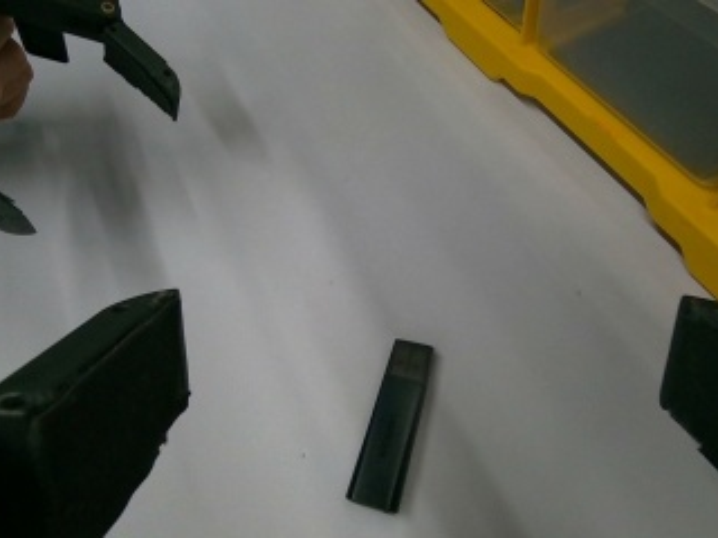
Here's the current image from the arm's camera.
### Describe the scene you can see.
A dark, slim USB stick lies on a plain white surface between two dark gripper jaws. A yellow-framed container with clear panels is at the top right. At the top left, part of another dark gripper or tool is visible, with a bit of a hand at the edge.

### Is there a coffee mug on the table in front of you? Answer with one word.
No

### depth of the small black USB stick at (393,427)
approximately 6.9in

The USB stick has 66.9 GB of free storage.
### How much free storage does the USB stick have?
66.9 GB

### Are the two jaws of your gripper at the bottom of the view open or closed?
Open

